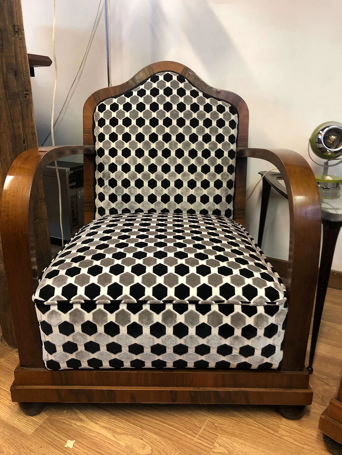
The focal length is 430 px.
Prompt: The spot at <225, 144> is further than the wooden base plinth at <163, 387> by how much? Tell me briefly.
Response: Something like 0.29 m.

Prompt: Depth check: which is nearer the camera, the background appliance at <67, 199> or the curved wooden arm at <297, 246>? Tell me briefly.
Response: Going with the curved wooden arm.

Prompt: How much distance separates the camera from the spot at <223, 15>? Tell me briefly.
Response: Approximately 1.41 m.

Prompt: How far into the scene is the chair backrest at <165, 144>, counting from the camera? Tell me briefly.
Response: The depth is 1.26 m.

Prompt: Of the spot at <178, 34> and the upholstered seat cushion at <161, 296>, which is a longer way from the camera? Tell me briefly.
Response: The more distant is the spot at <178, 34>.

